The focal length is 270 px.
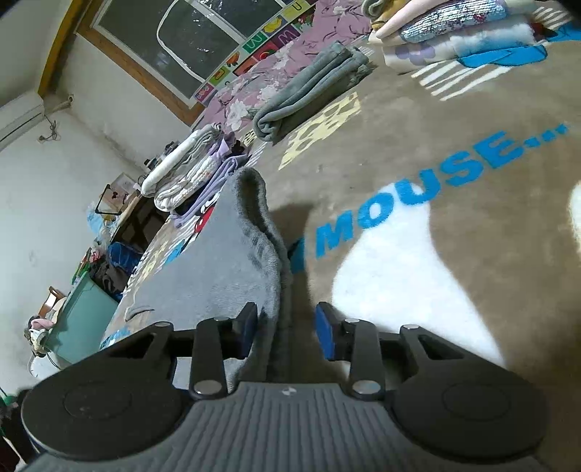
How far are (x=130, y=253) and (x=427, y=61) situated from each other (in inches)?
63.67

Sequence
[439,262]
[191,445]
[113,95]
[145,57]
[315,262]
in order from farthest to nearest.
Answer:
[113,95], [145,57], [315,262], [439,262], [191,445]

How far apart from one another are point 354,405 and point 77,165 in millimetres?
2479

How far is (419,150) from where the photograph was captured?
0.163 meters

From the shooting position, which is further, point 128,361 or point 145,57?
point 145,57

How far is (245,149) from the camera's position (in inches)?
26.34

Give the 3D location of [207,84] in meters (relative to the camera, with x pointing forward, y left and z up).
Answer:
(1.559, 0.547, 1.103)

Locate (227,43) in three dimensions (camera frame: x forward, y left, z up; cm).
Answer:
(137.3, 38.6, 131.3)

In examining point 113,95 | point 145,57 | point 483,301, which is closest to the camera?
point 483,301

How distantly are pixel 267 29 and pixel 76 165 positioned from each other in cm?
179.1

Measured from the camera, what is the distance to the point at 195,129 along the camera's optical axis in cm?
184.3

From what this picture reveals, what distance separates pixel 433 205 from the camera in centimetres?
12.7

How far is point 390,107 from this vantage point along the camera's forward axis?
9.38 inches

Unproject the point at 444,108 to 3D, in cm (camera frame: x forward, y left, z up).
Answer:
(16.8, -12.5, 10.9)

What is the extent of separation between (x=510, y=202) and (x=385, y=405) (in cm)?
10.4

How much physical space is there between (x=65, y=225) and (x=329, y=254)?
6.829ft

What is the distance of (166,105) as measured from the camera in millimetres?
1719

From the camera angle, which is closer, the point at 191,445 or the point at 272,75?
the point at 191,445

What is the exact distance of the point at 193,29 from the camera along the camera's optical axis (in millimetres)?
1295

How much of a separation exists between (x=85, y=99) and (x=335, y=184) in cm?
267.0

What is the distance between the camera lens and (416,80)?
0.235 m

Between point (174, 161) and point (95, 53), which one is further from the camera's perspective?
point (95, 53)

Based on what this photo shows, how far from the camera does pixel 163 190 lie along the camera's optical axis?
61.8cm
